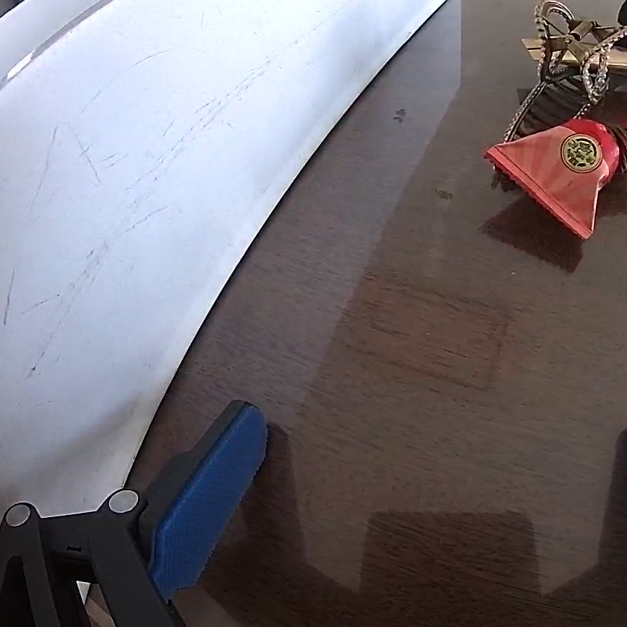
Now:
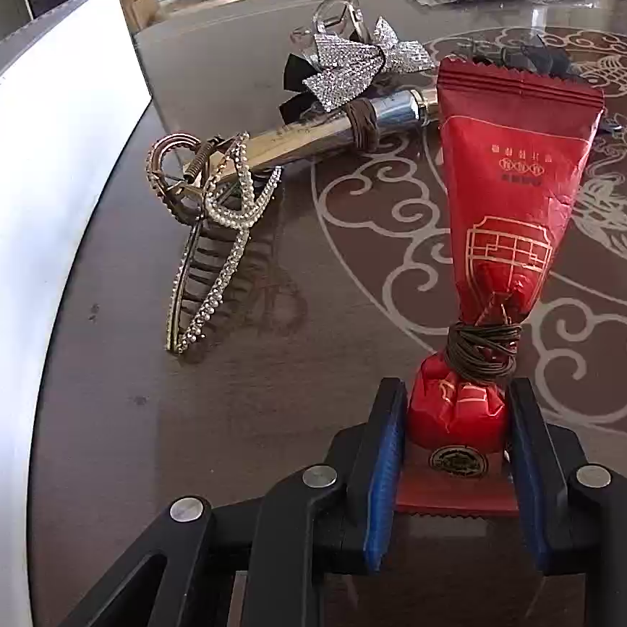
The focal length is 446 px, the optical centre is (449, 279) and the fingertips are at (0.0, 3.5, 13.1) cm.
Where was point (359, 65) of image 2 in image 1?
out of view
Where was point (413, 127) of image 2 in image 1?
out of view
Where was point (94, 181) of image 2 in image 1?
[411, 20]
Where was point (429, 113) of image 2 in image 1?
out of view
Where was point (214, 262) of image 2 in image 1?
[546, 118]
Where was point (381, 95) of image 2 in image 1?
out of view
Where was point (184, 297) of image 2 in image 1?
[516, 132]
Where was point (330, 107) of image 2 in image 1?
out of view
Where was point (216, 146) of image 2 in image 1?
[593, 28]
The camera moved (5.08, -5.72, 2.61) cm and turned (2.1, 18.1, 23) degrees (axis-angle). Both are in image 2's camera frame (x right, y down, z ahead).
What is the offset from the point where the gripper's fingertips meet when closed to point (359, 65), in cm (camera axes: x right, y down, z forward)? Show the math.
Same point in image 1: out of view, so can't triangulate
Depth: about 19.9 cm
Right of the camera: about -4.5 cm
Down from the camera: about -10.6 cm
Offset = (right, down, depth) - fingertips = (-4.5, -10.6, 19.9) - (0.0, 3.5, 13.1) = (-4.5, -14.1, 6.8) cm
Between the fingers? no
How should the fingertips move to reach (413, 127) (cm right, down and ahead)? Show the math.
Same point in image 1: out of view, so can't triangulate
Depth: about 21.5 cm
Right of the camera: about -1.8 cm
Down from the camera: about -7.6 cm
Offset = (right, down, depth) - fingertips = (-1.8, -7.6, 21.5) - (0.0, 3.5, 13.1) = (-1.8, -11.1, 8.4) cm
Between the fingers? no
